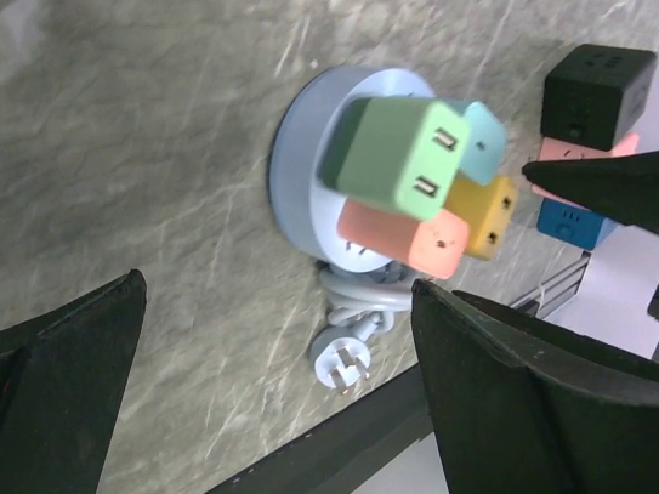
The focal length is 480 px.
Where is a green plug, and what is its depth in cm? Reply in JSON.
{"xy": [392, 155], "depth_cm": 16.7}
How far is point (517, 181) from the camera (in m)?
0.428
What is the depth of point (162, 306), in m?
0.214
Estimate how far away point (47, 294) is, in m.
0.176
